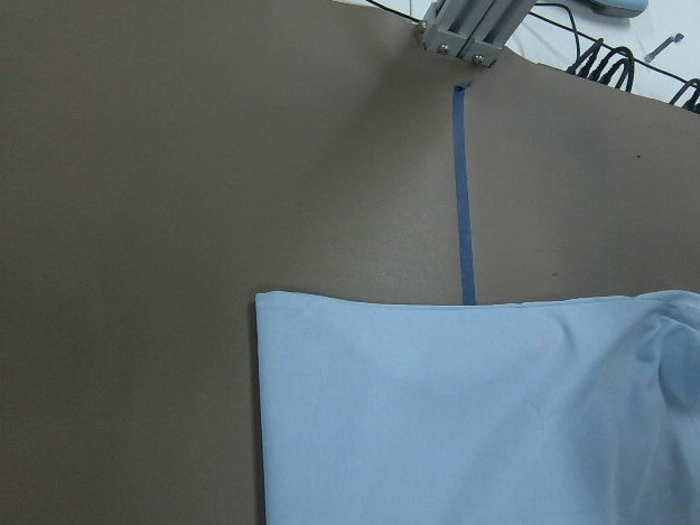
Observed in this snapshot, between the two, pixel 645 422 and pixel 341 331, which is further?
pixel 645 422

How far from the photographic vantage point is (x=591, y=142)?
46.1cm

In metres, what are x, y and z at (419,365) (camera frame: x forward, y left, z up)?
(0.326, -0.043, -0.065)

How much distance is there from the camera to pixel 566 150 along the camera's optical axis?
44.7 cm

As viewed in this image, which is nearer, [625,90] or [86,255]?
[86,255]

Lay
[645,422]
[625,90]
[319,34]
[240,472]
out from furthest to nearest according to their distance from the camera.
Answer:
[625,90] → [319,34] → [645,422] → [240,472]

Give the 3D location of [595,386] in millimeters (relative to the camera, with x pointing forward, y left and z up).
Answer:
(359, -169, -86)

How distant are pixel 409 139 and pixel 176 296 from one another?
0.686ft

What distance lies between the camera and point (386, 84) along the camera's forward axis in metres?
0.413

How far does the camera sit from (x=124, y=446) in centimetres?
26.0

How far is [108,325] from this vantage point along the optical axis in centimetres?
28.0

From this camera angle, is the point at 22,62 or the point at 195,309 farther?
the point at 22,62

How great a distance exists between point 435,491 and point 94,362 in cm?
20.1

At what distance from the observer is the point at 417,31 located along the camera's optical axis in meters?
0.447

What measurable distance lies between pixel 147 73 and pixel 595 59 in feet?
1.549

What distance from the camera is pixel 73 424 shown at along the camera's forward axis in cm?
25.7

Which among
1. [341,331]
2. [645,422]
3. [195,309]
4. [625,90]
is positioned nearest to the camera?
[195,309]

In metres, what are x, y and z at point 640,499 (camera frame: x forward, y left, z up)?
(0.336, -0.189, -0.155)

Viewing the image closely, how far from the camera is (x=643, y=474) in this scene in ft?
1.130

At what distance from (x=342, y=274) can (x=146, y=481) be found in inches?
6.30

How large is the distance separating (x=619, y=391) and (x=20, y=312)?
37.8 cm

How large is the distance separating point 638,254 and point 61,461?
1.400 ft

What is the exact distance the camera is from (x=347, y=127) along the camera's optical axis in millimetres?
384
